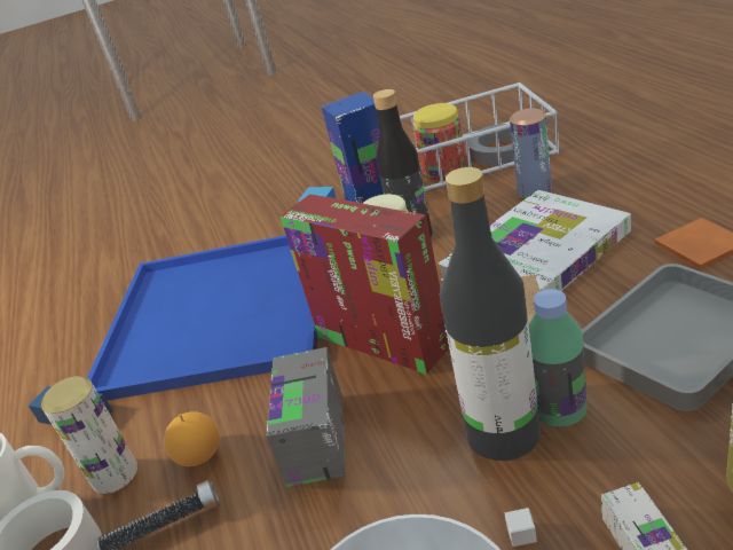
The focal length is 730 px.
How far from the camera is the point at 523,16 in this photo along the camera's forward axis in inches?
75.63

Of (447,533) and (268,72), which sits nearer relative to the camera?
(447,533)

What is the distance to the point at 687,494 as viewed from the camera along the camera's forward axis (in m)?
0.651

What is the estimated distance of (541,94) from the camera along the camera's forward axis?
4.814 feet

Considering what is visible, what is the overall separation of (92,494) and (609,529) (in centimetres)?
54.7

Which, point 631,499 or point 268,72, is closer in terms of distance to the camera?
point 631,499

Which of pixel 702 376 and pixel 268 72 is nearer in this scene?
pixel 702 376

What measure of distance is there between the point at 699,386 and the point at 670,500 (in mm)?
127

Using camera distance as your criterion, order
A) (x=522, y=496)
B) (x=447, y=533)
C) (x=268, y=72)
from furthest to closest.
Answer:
(x=268, y=72) > (x=522, y=496) > (x=447, y=533)

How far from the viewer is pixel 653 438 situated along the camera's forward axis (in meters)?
0.709

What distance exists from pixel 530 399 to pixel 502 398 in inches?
1.48

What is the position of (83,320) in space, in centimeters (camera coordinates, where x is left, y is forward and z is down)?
(43.8, 112.1, 7.0)

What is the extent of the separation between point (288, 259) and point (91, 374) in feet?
1.099

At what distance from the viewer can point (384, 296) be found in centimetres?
81.8

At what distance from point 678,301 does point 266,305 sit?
54.5cm

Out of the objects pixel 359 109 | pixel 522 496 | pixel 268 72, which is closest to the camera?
pixel 522 496

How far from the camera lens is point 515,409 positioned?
689 millimetres

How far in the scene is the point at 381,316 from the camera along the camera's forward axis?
0.843 metres

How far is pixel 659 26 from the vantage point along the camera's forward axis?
1.643 m

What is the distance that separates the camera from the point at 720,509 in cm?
63.2

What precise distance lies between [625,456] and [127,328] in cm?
71.3

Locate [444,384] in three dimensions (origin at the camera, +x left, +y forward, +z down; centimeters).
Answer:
(-9.0, 83.4, 12.6)

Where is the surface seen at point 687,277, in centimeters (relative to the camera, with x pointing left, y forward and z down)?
(-38.8, 87.6, 0.3)
